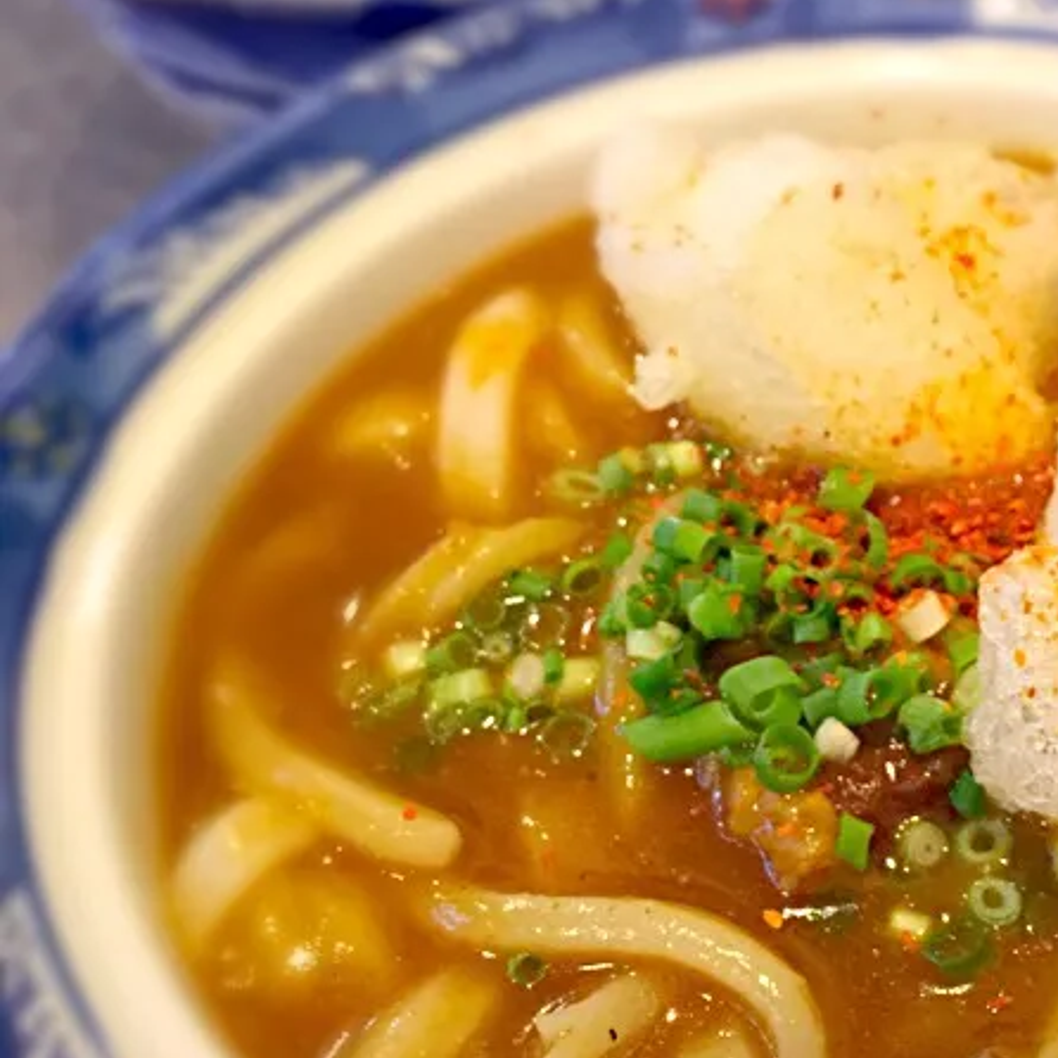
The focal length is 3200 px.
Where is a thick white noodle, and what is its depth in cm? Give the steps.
Pixel: (665, 945)
Edges: (437, 883), (821, 1025)
Span in the image = sqrt((821 - 437)^2 + (1025 - 883)^2) = 409 px
True span ≈ 4.6 cm
Distance from the camera = focal length * true span / span in the image = 3200 * 4.6 / 409 = 36.0 cm
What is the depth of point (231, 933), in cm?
35.7
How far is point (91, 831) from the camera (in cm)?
35.0
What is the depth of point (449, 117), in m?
0.431
